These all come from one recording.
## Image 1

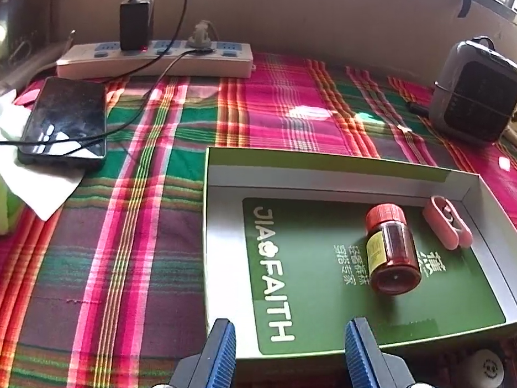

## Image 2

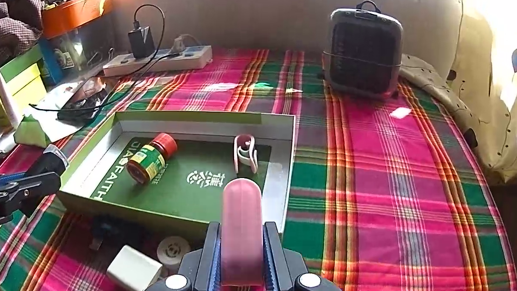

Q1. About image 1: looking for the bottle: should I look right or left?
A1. right

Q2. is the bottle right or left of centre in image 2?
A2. left

